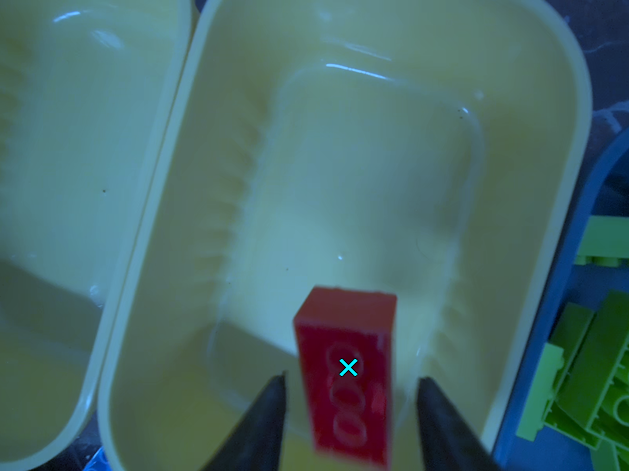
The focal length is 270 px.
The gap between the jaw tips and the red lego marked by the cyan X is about 1.7 cm.
